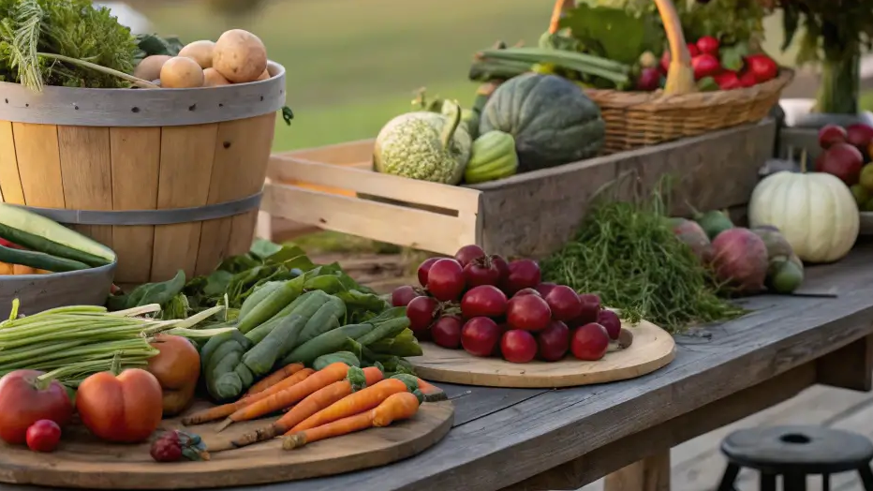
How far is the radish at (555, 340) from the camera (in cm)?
210.2
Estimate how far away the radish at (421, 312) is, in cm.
217.4
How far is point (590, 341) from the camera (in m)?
2.100
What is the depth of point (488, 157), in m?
2.615
